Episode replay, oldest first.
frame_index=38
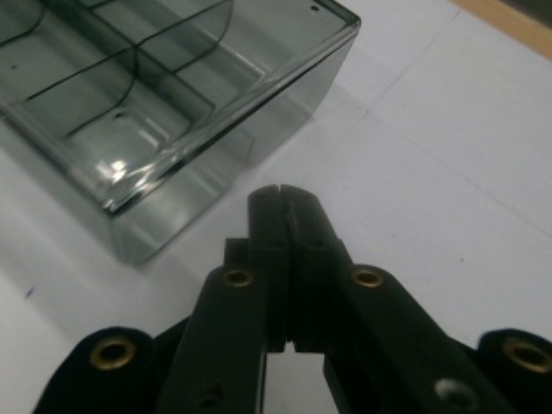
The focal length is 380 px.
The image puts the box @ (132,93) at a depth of 0.16 metres.
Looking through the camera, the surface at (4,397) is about 0.10 metres away.
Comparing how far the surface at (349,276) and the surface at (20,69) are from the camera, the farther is the surface at (20,69).
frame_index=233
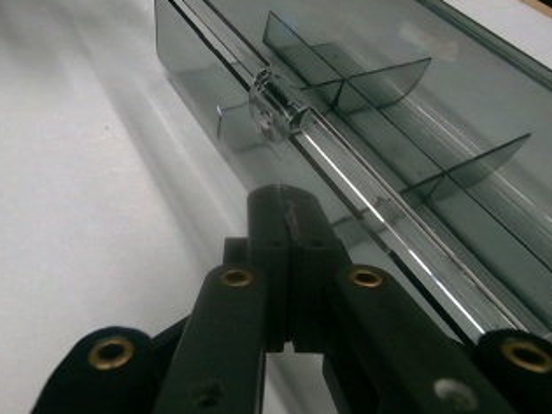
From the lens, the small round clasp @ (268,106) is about 0.11 metres away.
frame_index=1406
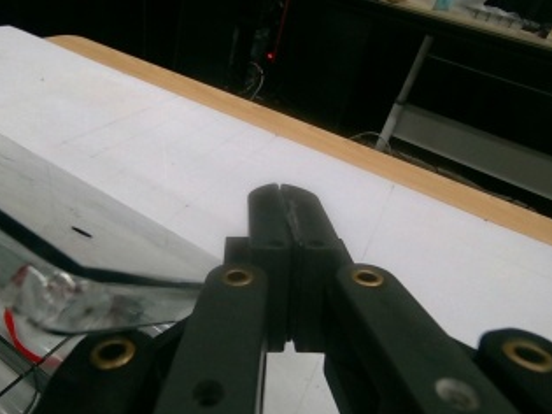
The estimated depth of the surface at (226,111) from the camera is 0.44 metres.
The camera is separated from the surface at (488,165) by 1.53 metres.
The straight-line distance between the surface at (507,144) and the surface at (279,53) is 1.09 metres.
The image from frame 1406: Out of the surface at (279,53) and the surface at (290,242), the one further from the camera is the surface at (279,53).
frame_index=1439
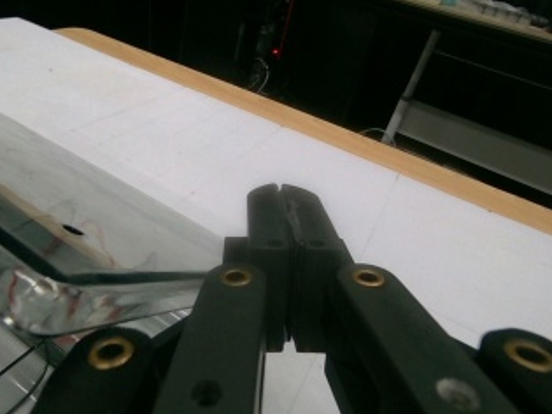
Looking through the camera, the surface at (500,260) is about 0.28 metres away.
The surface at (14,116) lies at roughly 0.29 metres from the camera.
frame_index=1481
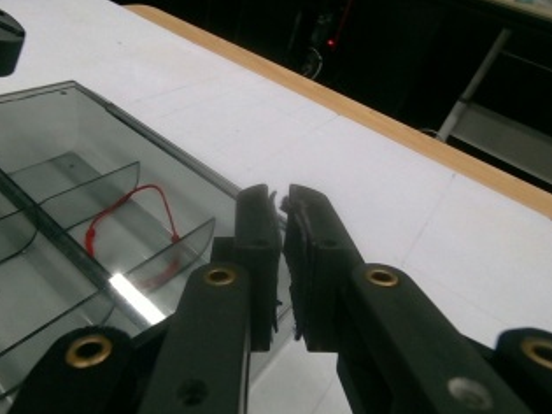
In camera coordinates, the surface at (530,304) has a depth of 0.24 metres.
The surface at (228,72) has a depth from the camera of 0.40 metres.
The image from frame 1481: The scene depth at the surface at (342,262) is 0.08 metres.
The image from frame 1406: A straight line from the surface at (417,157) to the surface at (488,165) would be 0.26 metres long.
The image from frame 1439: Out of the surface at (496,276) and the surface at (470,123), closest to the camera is the surface at (496,276).
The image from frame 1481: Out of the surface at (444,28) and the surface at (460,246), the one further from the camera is the surface at (444,28).
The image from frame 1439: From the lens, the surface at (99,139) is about 0.29 metres away.
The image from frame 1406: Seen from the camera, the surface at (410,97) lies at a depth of 1.52 metres.
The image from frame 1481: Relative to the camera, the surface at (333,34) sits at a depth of 1.89 metres.
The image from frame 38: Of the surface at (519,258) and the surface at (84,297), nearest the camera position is the surface at (84,297).
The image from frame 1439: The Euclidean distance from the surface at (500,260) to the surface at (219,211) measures 0.20 metres.
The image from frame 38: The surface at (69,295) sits 0.12 metres from the camera.
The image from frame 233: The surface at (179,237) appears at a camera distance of 0.13 metres.
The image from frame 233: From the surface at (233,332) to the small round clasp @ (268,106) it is 0.07 metres.
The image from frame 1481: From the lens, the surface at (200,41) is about 0.50 metres away.
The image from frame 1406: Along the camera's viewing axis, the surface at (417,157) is 1.64 metres out.
